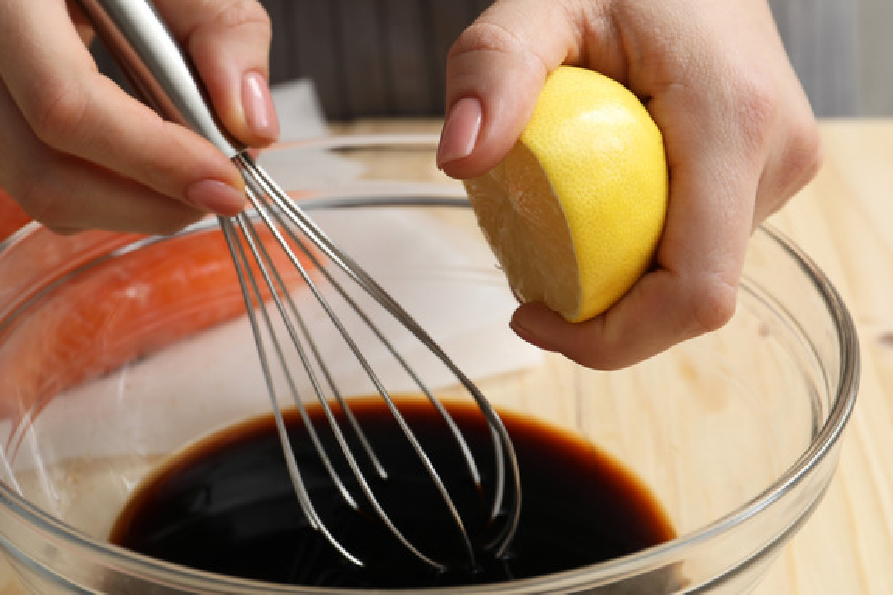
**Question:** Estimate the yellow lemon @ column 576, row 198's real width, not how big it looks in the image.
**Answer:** about 6.0 centimetres

